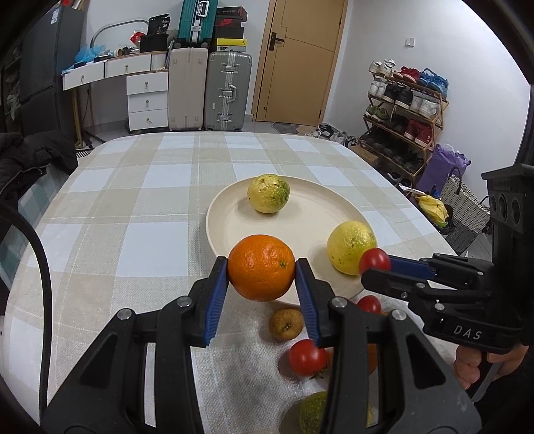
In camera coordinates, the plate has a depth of 31.4 cm.
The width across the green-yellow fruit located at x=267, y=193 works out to 5.2 cm.
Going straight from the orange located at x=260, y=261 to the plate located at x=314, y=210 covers 22.6 cm.
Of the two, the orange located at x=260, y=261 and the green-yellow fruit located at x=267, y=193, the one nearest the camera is the orange.
